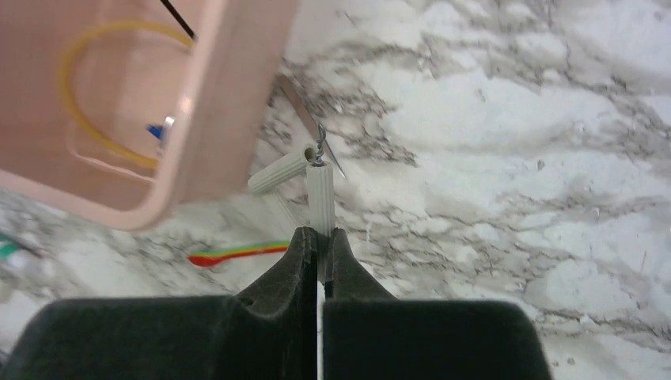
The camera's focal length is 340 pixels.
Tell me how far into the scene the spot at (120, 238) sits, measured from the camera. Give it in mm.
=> approximately 367 mm
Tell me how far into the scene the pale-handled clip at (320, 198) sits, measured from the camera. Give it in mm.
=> approximately 136 mm
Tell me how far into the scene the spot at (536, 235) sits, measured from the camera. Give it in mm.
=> approximately 292 mm
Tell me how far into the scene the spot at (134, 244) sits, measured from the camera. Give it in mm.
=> approximately 364 mm
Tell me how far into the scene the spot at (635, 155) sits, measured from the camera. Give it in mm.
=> approximately 280 mm
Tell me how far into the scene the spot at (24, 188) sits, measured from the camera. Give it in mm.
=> approximately 214 mm
